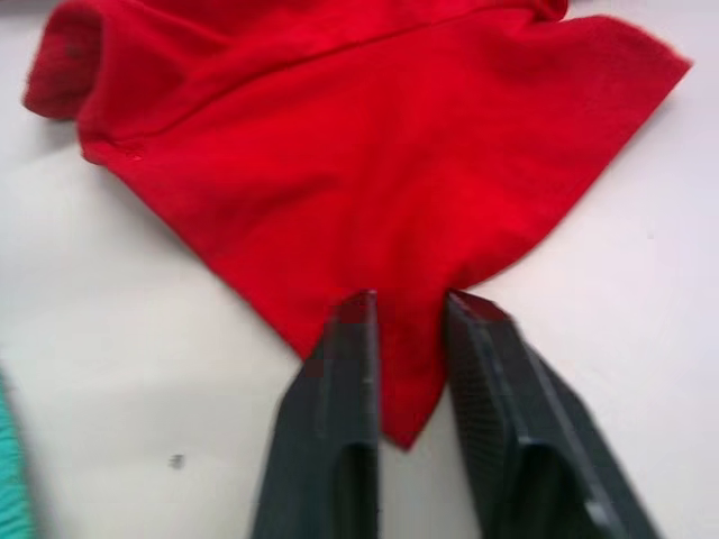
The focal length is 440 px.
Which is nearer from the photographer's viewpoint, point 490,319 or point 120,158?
point 490,319

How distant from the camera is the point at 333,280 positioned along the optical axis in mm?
103

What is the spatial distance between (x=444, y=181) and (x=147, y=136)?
93 millimetres

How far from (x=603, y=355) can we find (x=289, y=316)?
0.071m

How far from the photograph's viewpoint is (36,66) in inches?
5.47

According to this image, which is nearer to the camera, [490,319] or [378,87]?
[490,319]

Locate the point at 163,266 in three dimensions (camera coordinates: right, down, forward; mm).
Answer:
(-55, 0, 123)

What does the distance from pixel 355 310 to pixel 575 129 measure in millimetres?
85

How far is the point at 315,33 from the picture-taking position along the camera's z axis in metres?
0.152

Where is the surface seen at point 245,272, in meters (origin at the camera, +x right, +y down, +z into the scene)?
(-0.028, 0.001, 0.110)

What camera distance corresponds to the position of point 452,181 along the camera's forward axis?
0.367 feet

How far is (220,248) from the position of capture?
114 mm

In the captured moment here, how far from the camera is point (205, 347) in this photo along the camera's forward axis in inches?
4.26

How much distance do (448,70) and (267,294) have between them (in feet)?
0.288

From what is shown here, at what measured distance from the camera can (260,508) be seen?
0.185ft

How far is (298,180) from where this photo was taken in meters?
0.120

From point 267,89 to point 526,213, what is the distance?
9.0cm

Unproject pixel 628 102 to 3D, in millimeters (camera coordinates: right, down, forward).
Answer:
(74, -46, 121)

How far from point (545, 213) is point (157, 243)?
0.107m

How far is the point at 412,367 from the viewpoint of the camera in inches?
3.61
